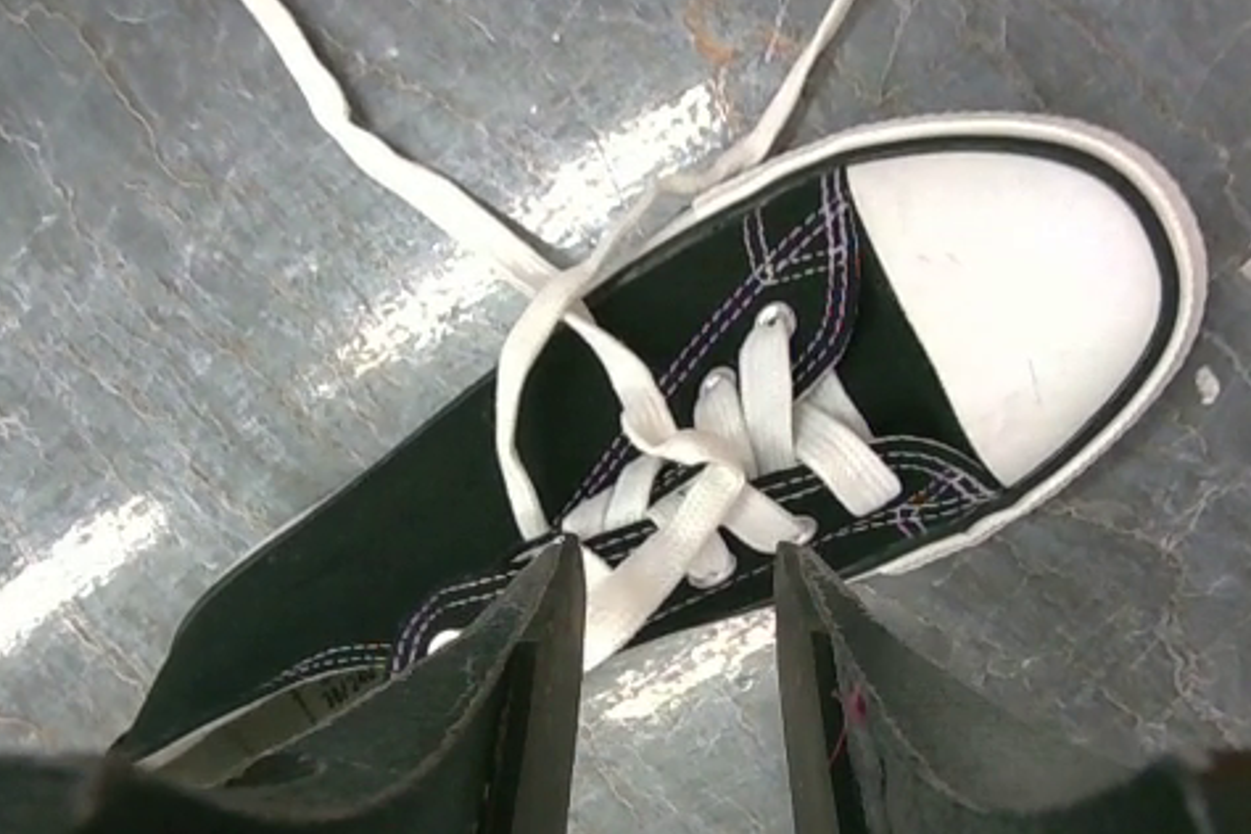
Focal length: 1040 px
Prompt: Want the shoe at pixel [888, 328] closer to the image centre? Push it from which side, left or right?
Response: right

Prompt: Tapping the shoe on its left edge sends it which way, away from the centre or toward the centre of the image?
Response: away from the centre

